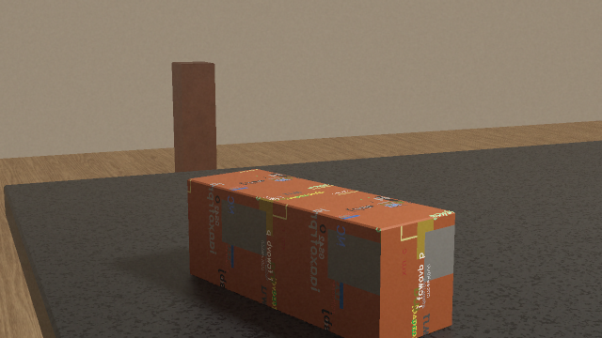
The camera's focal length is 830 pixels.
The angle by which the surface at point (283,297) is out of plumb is 0 deg.
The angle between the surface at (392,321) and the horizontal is 90 deg.
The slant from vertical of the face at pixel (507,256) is 90 deg.
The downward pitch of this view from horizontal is 10 deg.
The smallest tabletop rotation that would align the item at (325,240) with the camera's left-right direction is 49 deg.
